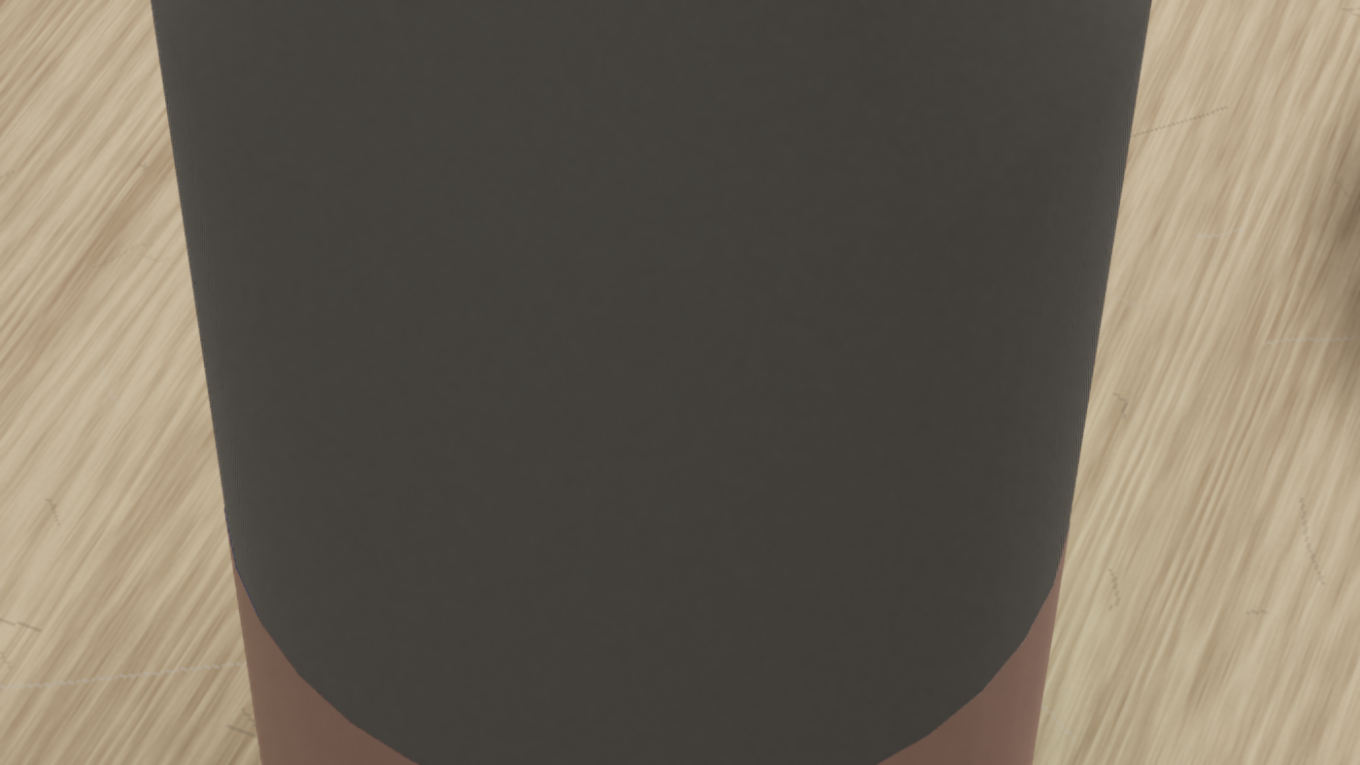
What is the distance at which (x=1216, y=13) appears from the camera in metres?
0.623

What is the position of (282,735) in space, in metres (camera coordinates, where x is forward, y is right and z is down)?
(0.348, -0.041, 0.037)

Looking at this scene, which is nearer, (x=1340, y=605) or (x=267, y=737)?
(x=267, y=737)

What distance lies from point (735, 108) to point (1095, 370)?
0.314 metres

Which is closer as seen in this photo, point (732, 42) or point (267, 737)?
point (732, 42)

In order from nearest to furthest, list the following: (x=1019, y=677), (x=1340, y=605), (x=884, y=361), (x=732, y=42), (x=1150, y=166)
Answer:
(x=732, y=42)
(x=884, y=361)
(x=1019, y=677)
(x=1340, y=605)
(x=1150, y=166)

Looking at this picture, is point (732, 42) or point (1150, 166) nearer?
point (732, 42)

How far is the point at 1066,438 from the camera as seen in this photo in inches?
12.49

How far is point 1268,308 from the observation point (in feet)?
1.885

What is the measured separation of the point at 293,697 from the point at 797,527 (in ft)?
0.229

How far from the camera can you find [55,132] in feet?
1.966

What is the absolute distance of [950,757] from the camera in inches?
13.19

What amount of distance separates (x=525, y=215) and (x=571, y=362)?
16mm

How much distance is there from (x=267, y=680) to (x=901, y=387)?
0.092 m

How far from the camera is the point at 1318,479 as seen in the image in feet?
1.804

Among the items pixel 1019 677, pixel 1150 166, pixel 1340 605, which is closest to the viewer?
pixel 1019 677

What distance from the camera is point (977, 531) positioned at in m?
0.308

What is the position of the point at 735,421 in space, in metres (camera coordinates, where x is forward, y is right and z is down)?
(0.278, 0.005, 0.003)

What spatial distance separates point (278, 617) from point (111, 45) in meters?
0.304

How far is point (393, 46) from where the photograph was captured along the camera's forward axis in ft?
0.857

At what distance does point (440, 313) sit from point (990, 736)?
9.5cm

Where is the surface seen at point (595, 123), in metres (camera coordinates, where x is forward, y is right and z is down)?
(0.259, -0.006, -0.020)

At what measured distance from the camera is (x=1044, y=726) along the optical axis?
1.696 feet
